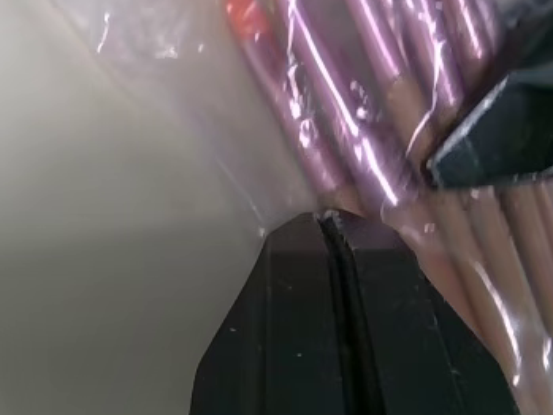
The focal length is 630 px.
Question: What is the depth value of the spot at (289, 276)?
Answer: About 7.4 centimetres.

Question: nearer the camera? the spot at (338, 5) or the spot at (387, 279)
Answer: the spot at (387, 279)

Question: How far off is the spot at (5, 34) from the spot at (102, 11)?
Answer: Somewhere around 1.5 centimetres.

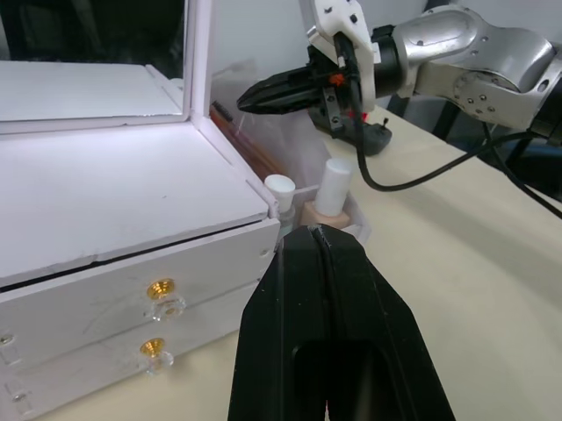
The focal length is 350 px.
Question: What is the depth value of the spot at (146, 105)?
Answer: About 27.6 centimetres.

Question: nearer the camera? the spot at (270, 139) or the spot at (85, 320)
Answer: the spot at (85, 320)

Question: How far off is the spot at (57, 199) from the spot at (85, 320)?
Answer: Somewhere around 6.6 centimetres.

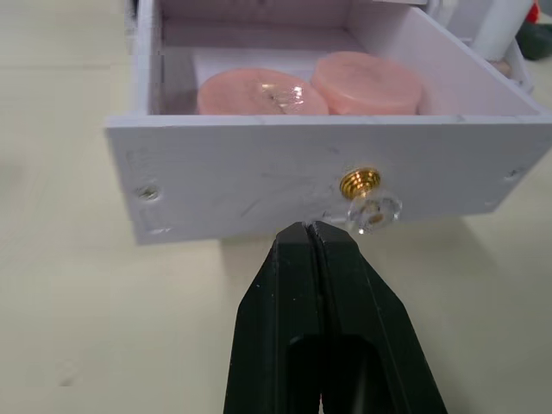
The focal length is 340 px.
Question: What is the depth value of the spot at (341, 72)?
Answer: About 15.7 centimetres.

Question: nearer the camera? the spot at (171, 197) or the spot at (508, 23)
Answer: the spot at (171, 197)

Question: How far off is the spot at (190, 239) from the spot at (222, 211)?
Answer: Somewhere around 2.0 centimetres.

